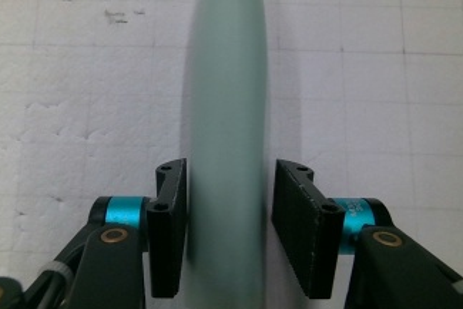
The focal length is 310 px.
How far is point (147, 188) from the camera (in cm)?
10.8
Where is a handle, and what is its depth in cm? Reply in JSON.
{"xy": [225, 155], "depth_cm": 8.4}
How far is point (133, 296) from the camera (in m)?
0.050
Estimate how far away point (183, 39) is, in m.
0.117
